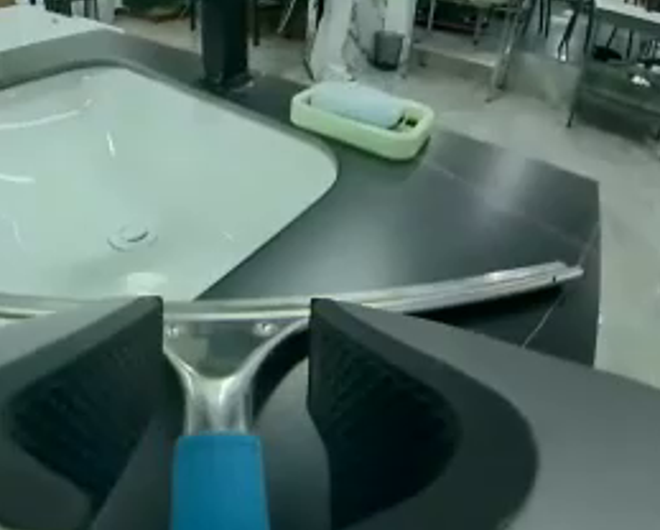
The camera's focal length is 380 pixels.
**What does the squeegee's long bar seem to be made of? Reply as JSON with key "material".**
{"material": "metal"}

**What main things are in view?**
Squeegee, sink, pale green tray with a light blue item, gripper fingers

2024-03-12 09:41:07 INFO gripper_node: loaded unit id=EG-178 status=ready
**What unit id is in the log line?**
EG-178

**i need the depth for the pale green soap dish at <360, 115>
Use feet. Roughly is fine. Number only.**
1

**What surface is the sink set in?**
A dark, glossy countertop

